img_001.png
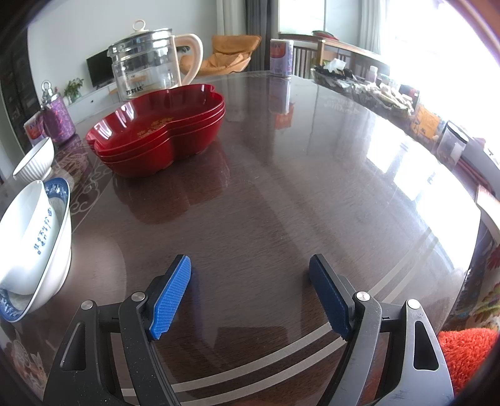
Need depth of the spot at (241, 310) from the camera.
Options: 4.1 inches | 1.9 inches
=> 4.1 inches
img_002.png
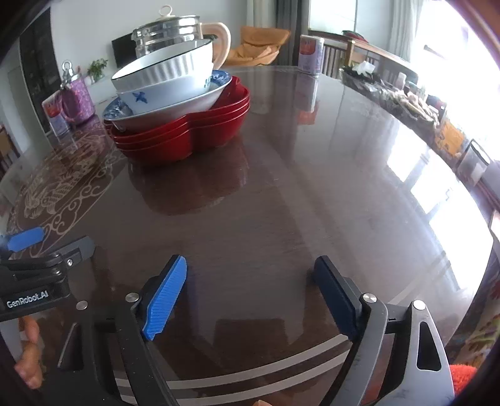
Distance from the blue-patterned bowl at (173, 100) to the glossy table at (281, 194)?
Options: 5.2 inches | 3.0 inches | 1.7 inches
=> 5.2 inches
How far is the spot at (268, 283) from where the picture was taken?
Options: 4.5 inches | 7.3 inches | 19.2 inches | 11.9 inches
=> 4.5 inches
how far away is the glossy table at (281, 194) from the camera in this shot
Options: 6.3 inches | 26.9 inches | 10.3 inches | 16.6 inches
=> 6.3 inches
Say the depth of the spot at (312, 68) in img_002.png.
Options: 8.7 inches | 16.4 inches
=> 16.4 inches
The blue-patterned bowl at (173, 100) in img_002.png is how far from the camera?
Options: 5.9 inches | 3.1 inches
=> 5.9 inches
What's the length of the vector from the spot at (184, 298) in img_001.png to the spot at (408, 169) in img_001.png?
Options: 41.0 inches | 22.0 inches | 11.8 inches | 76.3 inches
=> 11.8 inches
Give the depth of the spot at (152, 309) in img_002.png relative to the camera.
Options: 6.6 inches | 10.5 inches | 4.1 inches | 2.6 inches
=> 2.6 inches
